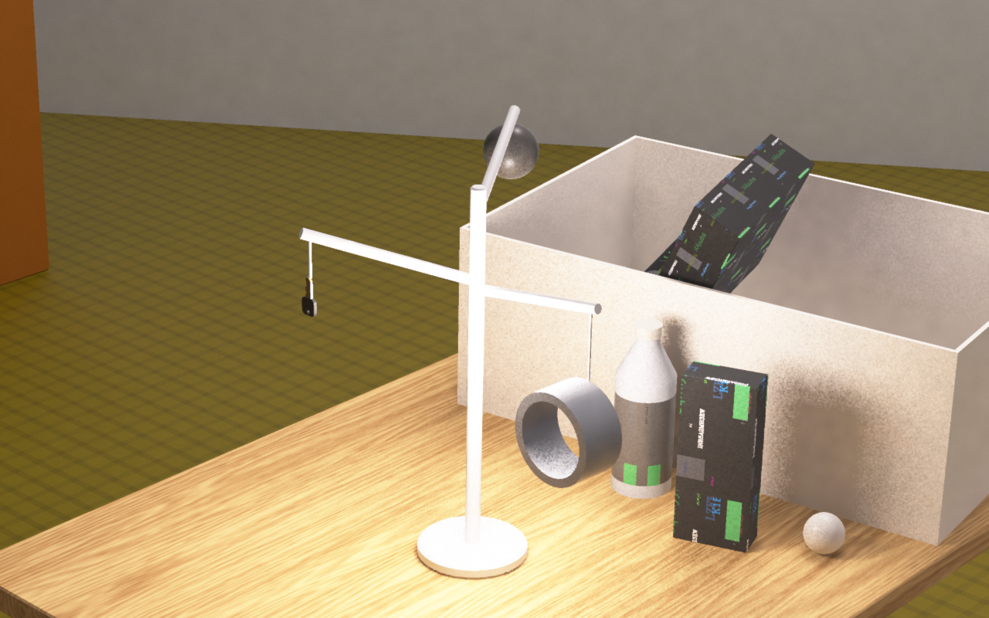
(1) 1.8 m — is the ball at (824, 533) closer than that to the camera? (yes/no)
Solution: no
(2) 4 m — is the spot at pixel (581, 391) closer than that to the camera? (yes/no)
Solution: yes
(3) 1 m — is the key at (308, 300) closer than that to the camera? (yes/no)
Solution: no
(4) 2 m — is the box at (719, 456) closer than that to the camera? (yes/no)
Solution: no
(5) 4 m — is the spot at pixel (793, 307) closer than that to the camera? (yes/no)
Solution: yes
(6) 2 m — is the spot at pixel (690, 219) closer than that to the camera? (yes/no)
Solution: no
(7) how about the spot at pixel (574, 371), is it farther than 6 m from the camera
(yes/no)
Solution: no
